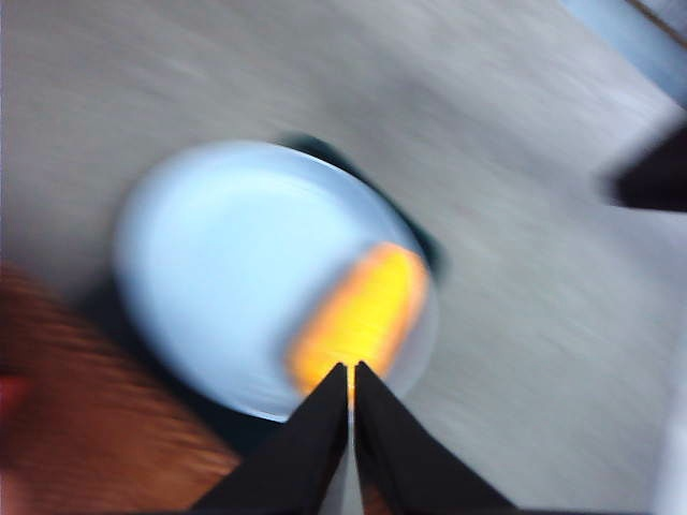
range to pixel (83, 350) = 0.243 m
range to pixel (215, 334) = 0.318 m
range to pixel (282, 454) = 0.080 m
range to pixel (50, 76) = 0.380 m
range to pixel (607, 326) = 0.465 m
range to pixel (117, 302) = 0.306 m
